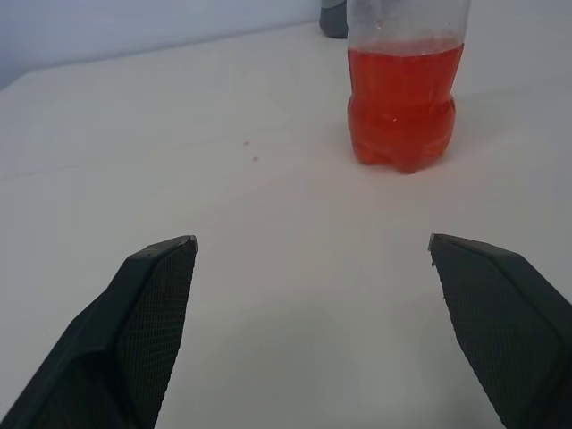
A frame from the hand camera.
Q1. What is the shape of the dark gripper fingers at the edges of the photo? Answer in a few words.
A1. Angular and wedge-like

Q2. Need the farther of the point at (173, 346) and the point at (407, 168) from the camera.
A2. The point at (407, 168).

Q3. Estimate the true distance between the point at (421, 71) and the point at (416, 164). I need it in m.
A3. 0.054 metres.

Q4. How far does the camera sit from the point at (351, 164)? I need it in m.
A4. 0.229 metres.

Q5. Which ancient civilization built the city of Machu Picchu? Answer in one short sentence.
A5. The Inca built Machu Picchu.

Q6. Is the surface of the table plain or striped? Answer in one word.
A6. Plain

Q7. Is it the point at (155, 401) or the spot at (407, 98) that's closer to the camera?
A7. The point at (155, 401).

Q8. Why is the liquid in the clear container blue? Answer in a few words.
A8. It's red, not blue.

